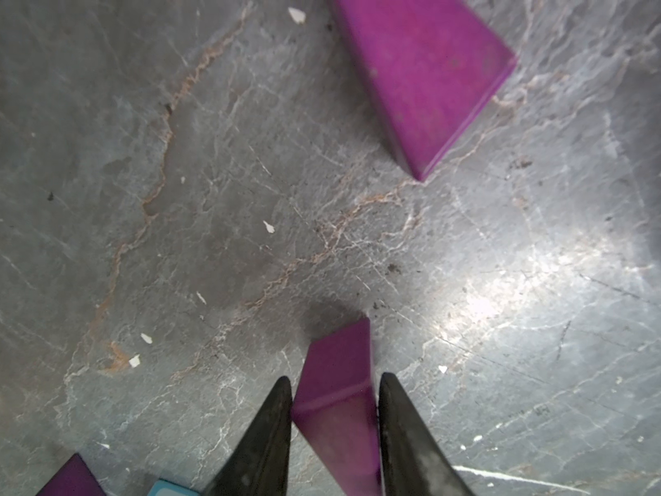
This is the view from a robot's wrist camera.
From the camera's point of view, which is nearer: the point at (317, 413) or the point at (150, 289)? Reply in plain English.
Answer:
Between the point at (317, 413) and the point at (150, 289), the one more in the foreground is the point at (317, 413).
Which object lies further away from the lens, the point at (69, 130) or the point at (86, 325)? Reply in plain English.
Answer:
Of the pair the point at (69, 130) and the point at (86, 325), the one farther out is the point at (86, 325).
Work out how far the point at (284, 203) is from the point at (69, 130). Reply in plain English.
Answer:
In the real scene, the point at (284, 203) and the point at (69, 130) are separated by 7.3 centimeters, point to point.
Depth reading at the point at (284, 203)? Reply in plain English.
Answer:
The z-distance from the camera to the point at (284, 203) is 8.8 centimeters.
